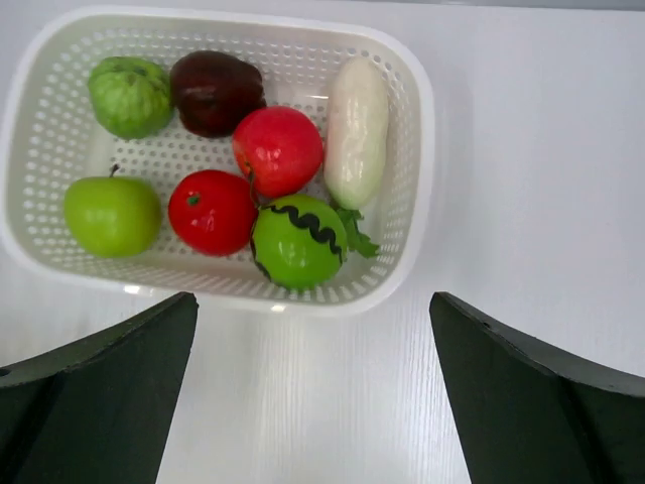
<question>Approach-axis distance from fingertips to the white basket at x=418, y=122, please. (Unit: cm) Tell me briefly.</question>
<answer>About 20.2 cm.</answer>
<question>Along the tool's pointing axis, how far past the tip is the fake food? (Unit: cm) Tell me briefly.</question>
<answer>19.2 cm along the approach axis.</answer>
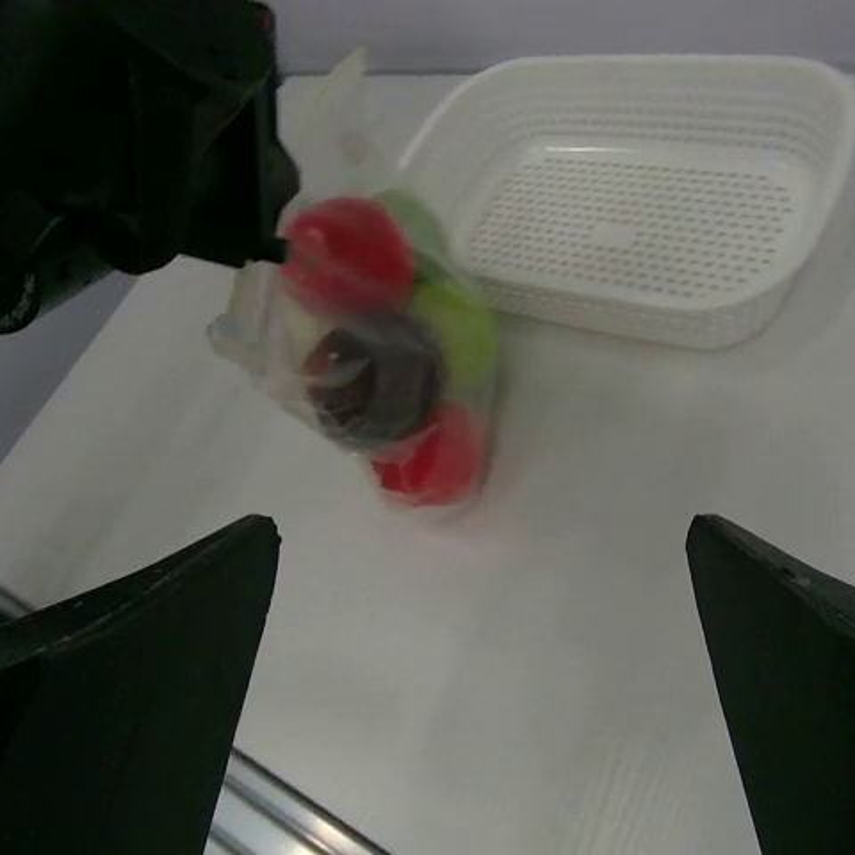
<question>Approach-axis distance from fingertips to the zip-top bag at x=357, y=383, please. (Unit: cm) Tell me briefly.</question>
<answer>About 18.5 cm.</answer>
